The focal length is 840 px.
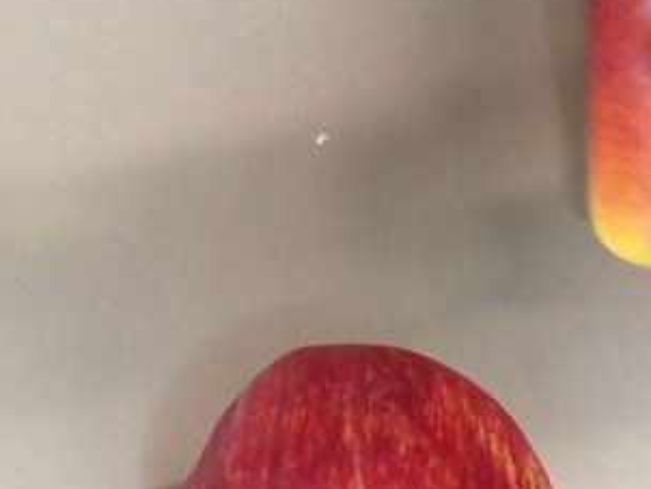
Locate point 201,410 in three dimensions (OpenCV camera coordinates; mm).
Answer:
(-43, 58, 302)

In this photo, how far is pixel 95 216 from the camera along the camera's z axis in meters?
0.260

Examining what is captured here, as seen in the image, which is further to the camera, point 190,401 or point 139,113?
point 190,401

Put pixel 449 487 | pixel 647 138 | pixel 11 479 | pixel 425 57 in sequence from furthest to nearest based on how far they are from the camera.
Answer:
pixel 11 479 → pixel 425 57 → pixel 647 138 → pixel 449 487

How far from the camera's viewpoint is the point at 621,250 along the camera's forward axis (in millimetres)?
205

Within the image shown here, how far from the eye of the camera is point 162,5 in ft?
0.723

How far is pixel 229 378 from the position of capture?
0.291m

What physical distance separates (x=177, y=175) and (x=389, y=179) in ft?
0.202

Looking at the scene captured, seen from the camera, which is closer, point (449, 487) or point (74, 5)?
point (449, 487)

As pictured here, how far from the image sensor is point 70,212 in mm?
259

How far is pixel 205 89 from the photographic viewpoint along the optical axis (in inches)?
9.16

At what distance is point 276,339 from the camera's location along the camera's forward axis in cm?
28.0

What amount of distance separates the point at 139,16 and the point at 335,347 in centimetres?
11.5

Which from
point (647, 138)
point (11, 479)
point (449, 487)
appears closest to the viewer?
point (449, 487)

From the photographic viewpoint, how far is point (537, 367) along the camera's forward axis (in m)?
0.275

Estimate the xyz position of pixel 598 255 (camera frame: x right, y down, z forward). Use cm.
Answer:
(8.3, 0.3, 24.8)

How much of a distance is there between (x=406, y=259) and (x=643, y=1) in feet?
0.386

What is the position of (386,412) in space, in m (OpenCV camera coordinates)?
(0.010, 0.027, 0.133)

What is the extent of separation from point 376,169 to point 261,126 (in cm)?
3.4

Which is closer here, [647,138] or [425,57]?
[647,138]

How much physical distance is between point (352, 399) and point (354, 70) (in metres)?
0.114

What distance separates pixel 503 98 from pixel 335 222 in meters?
0.063

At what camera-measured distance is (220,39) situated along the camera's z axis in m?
0.224
